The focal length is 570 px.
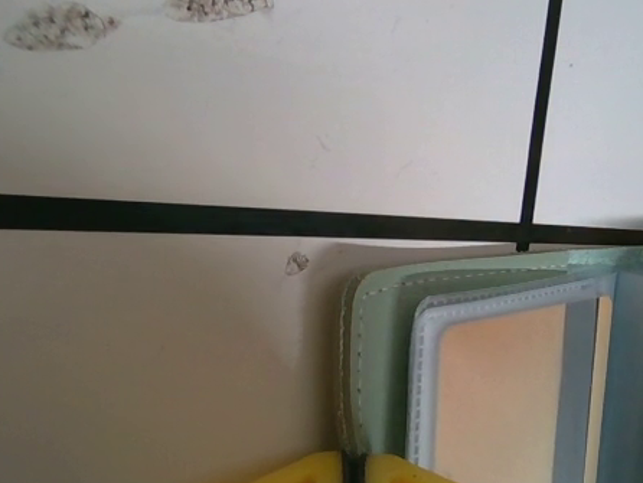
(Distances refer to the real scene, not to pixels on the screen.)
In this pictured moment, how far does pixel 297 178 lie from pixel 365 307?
2.3 cm

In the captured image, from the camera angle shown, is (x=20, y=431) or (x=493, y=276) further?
(x=493, y=276)

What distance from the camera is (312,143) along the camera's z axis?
3.35 inches

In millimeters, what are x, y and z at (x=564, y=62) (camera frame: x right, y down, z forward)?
(48, -35, 112)

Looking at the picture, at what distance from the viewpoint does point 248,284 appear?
0.083 metres

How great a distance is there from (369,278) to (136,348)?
0.120 ft

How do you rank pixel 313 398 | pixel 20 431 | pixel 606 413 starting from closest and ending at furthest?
pixel 20 431
pixel 313 398
pixel 606 413

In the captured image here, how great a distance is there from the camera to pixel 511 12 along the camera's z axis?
0.337 feet

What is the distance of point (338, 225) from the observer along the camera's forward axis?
3.52 inches

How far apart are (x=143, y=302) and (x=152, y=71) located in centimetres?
2.9

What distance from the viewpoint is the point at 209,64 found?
0.249ft

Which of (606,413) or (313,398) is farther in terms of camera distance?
(606,413)

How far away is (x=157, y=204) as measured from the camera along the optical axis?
0.075 metres

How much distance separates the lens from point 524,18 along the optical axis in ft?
0.343

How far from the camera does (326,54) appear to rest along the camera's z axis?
0.277 ft

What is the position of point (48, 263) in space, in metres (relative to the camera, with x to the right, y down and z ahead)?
(-0.032, 0.003, 0.069)

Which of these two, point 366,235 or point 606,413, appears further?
point 606,413

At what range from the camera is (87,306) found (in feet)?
0.236

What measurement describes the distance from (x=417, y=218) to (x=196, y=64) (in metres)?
0.044

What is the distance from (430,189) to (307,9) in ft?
0.116

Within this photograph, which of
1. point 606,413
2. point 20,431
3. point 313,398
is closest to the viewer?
point 20,431

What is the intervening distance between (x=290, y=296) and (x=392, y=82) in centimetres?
3.7

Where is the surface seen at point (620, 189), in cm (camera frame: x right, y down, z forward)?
(6.9, -1.2, 12.8)
